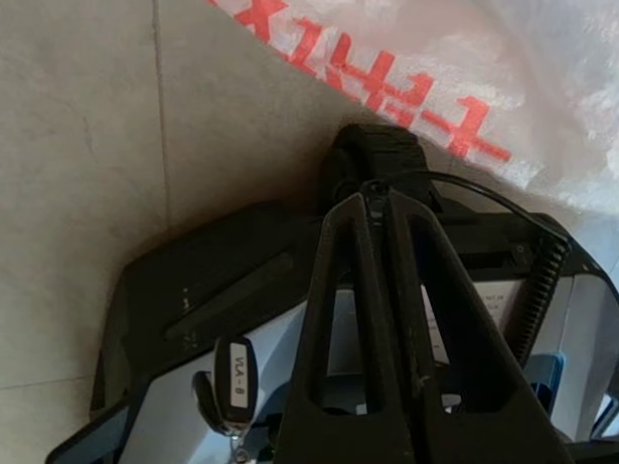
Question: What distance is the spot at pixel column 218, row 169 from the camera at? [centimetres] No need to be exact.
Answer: approximately 64 cm

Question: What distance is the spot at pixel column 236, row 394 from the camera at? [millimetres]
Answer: approximately 397 mm

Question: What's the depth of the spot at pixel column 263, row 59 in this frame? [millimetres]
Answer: approximately 591 mm

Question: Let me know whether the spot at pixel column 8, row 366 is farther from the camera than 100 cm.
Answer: nope

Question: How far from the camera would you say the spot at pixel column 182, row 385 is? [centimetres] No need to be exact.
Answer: approximately 48 cm

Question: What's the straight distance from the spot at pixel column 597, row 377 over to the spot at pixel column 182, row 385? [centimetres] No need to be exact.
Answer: approximately 37 cm

